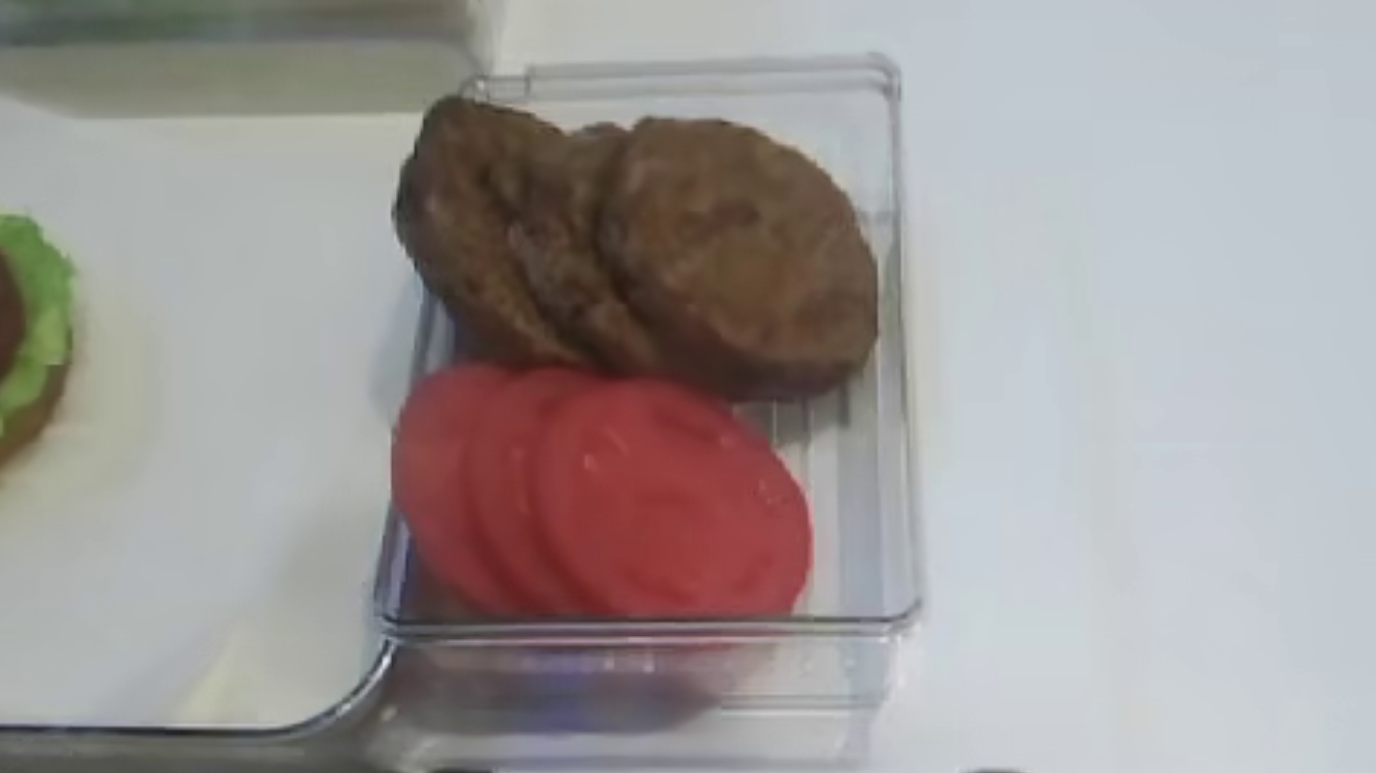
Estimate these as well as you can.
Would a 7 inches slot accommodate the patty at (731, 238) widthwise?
Yes
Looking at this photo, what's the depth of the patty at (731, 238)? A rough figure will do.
16 inches.
